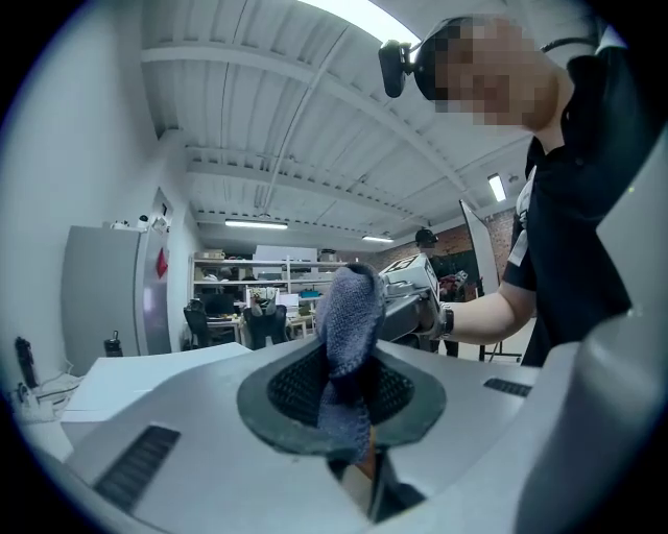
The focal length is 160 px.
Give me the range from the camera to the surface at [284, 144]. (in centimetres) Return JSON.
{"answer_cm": 147.2}

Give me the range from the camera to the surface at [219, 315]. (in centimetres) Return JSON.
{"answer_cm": 235.3}

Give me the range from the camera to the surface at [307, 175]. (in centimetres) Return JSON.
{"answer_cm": 224.7}

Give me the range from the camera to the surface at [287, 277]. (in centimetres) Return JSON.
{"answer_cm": 334.3}

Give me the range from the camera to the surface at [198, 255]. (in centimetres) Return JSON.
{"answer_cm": 245.4}

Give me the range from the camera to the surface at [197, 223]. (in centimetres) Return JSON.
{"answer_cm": 285.1}

